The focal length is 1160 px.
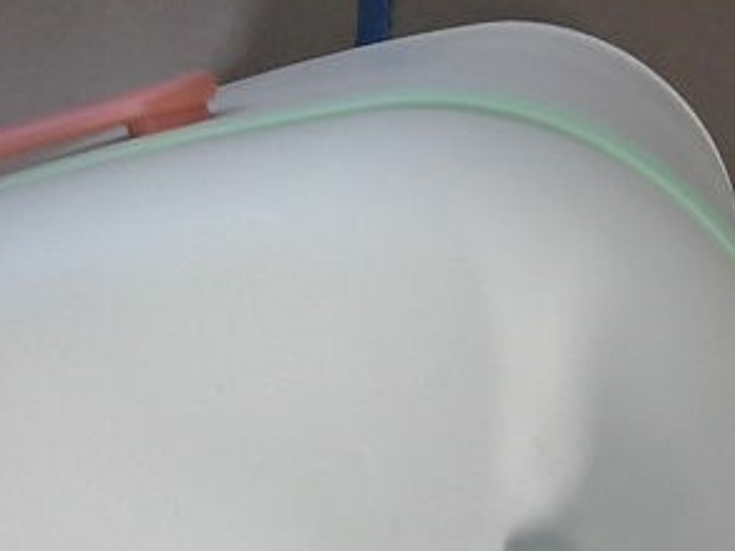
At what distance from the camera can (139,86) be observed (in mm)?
350

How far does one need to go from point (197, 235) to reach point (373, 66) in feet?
0.270

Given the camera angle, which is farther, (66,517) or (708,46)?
(708,46)

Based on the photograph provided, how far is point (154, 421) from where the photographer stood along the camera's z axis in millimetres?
170

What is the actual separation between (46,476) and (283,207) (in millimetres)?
53

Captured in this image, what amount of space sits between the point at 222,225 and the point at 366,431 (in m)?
0.035

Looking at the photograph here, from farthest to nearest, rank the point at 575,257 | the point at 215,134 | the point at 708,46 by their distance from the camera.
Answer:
1. the point at 708,46
2. the point at 215,134
3. the point at 575,257

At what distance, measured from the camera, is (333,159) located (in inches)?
6.53

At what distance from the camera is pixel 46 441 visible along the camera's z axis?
175 millimetres

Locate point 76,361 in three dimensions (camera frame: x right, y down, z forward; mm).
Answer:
(-41, 12, 172)

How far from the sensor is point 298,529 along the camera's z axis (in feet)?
0.552

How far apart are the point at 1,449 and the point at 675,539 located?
0.098m

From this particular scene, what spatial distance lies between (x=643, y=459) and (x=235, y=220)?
0.217ft

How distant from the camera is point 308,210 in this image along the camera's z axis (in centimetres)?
16.3

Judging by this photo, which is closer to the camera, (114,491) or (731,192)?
(114,491)

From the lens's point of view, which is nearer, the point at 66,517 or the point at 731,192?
the point at 66,517

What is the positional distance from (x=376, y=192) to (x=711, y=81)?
0.584ft

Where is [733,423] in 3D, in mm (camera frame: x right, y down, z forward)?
(52, 21, 163)

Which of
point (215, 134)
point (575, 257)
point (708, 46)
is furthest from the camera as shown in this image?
point (708, 46)

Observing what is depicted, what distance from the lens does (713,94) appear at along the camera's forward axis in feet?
1.015

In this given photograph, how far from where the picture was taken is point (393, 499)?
0.164 meters

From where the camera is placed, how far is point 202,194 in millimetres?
170

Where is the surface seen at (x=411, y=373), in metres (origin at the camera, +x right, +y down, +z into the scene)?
(0.006, 0.013, 0.160)
